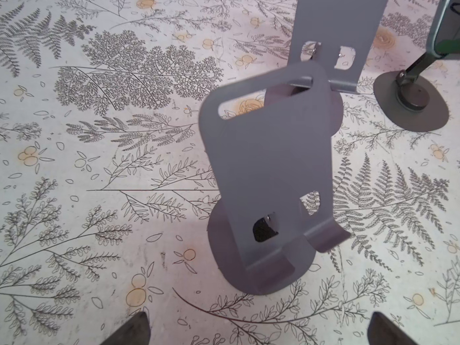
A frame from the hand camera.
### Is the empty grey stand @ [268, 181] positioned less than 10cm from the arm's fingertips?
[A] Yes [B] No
[A]

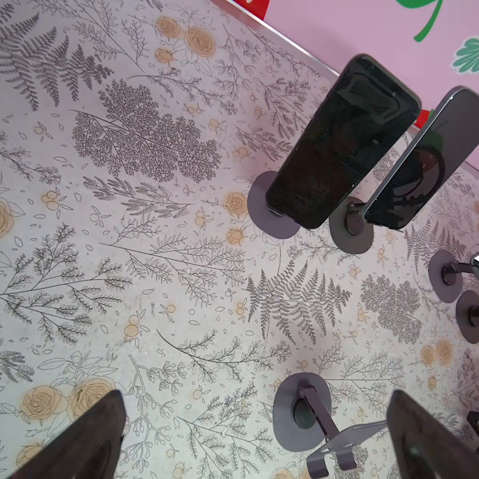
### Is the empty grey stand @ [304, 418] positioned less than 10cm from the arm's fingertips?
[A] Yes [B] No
[B]

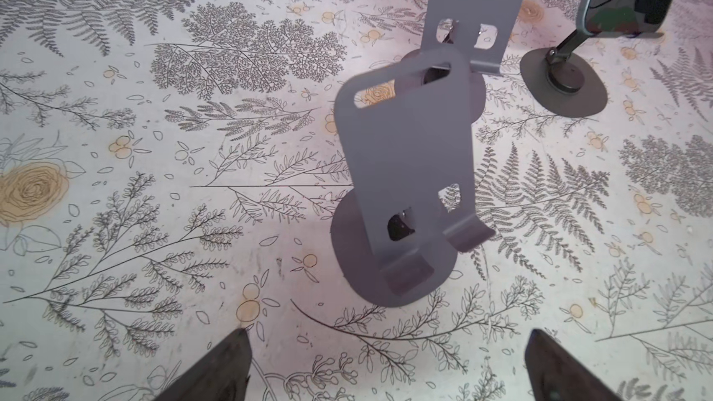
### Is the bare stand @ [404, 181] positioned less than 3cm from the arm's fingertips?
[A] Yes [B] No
[B]

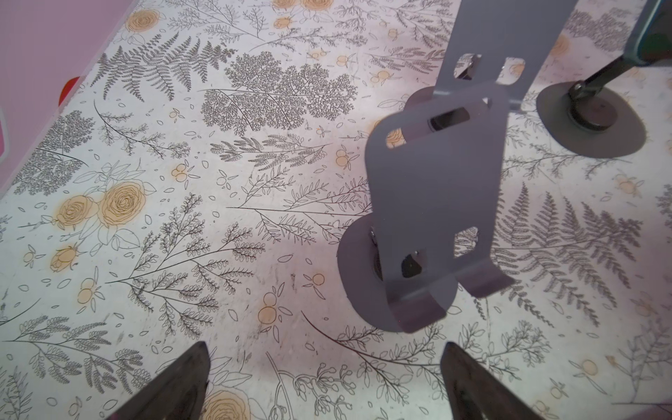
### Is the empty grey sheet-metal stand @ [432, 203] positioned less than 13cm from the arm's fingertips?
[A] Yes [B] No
[A]

